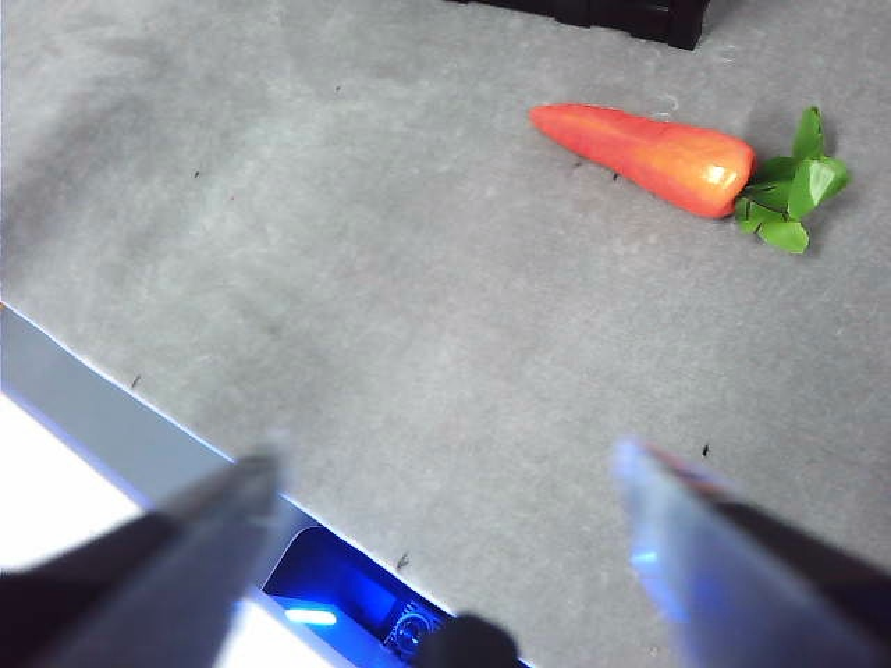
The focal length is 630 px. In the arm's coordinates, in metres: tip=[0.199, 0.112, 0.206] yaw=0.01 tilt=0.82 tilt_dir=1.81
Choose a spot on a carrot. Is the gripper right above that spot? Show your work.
Carrot: pixel (641, 155)
Where the gripper would land: (544, 548)
Offset right in the picture ≈ 0.065 m
Offset up in the picture ≈ 0.198 m
Picture right, in the arm's axes = (cos(yaw), sin(yaw)) = (cos(0.01), sin(0.01)) = (1.000, 0.010)
Picture up, in the arm's axes = (-sin(yaw), cos(yaw)) = (-0.010, 1.000)
Move = offset right * picture right + offset up * picture up = 0.065 * (1.000, 0.010) + 0.198 * (-0.010, 1.000) = (0.063, 0.199) m
New position = tip + move = (0.199, 0.112) + (0.063, 0.199) = (0.262, 0.311) m
Distance to move = sqrt(0.063^2 + 0.199^2) = 0.209 m
Lined up (within 0.02 m)? 0.209 >= 0.02, so no
